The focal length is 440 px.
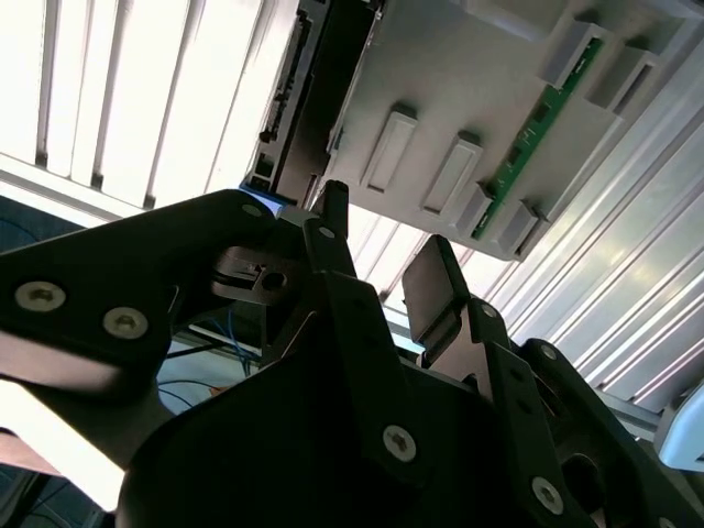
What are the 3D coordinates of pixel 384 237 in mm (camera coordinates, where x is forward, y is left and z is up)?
(337, -26, 19)

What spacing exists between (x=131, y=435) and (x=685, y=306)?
431mm

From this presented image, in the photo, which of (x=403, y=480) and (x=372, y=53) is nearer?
(x=403, y=480)

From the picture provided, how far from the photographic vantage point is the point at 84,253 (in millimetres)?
75

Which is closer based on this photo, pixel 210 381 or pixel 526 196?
pixel 526 196

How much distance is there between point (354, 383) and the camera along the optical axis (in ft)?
0.232

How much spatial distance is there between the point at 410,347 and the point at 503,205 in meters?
0.166

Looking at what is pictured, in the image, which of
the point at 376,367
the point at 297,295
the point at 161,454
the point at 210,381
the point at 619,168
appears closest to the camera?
the point at 161,454

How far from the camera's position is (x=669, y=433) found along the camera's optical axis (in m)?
0.393

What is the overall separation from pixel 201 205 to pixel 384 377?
0.190ft

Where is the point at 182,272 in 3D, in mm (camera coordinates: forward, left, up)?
(88, 34, -2)

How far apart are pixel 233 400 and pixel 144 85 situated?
28.3 centimetres

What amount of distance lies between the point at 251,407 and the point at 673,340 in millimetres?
436

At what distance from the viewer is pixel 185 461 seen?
0.056 metres

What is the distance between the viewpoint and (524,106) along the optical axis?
0.274m

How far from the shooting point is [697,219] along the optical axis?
1.045ft

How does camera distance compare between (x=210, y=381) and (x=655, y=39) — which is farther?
(x=210, y=381)

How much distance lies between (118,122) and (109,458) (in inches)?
11.63

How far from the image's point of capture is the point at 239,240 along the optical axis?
3.95 inches

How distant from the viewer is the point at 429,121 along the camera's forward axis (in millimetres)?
281

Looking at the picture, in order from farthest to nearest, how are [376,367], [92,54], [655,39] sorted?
[92,54] > [655,39] > [376,367]

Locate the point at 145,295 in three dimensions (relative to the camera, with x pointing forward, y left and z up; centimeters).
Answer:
(7.3, 3.5, -0.6)

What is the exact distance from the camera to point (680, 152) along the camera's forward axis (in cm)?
29.4
